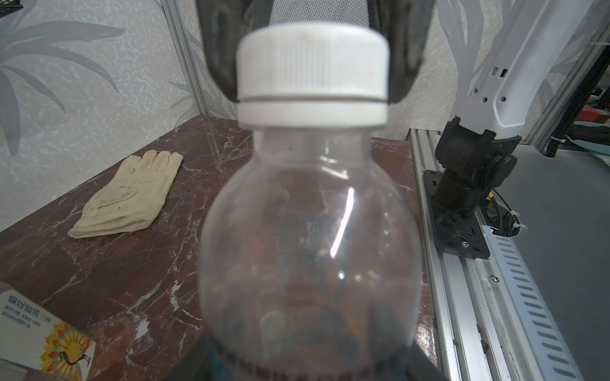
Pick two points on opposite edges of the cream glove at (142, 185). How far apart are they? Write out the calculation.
Real span ≈ 23.9 cm
Opposite edges: (99, 235), (173, 152)
Apparent span = √((173 − 99)² + (235 − 152)²) = 111 px
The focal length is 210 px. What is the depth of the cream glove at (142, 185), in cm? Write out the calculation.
Distance = focal length × real span / apparent span = 210 × 23.9 / 111 = 45.2 cm
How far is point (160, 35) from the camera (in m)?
0.633
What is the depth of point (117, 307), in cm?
28.0
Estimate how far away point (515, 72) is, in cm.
24.3
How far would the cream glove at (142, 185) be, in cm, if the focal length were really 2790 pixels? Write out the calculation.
Distance = focal length × real span / apparent span = 2790 × 23.9 / 111 = 600.7 cm
